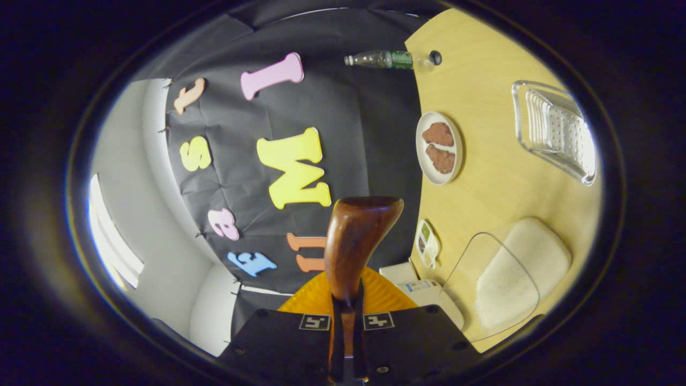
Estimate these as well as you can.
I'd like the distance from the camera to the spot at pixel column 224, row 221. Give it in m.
approximately 0.786 m

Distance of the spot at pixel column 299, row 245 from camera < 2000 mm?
yep

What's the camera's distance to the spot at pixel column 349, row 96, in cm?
approximately 51.5 cm

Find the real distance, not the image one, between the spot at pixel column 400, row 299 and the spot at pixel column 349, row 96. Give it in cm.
approximately 64.2 cm

